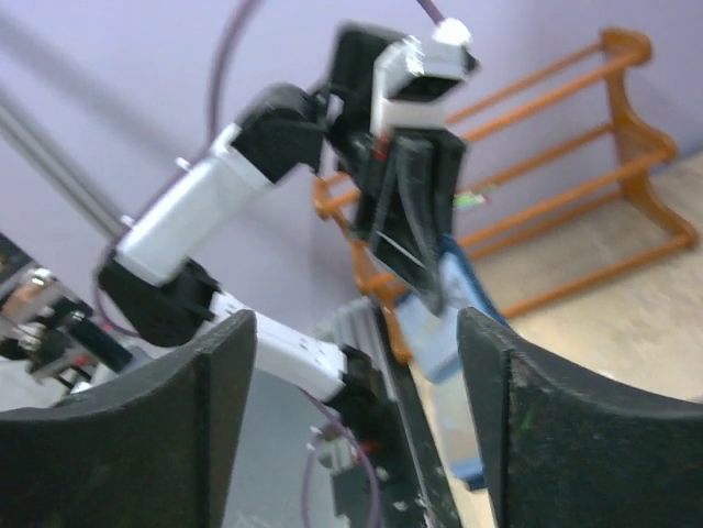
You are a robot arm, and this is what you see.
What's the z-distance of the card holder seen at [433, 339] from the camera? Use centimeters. 31.9 centimeters.
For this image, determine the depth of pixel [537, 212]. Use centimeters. Close to 62.5 centimeters.
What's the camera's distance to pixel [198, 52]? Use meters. 0.609 meters or so.
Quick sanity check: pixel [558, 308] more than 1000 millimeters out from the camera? no
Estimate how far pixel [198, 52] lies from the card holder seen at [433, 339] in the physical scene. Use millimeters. roughly 544 millimeters
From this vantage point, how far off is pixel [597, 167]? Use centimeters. 74.8 centimeters from the camera.
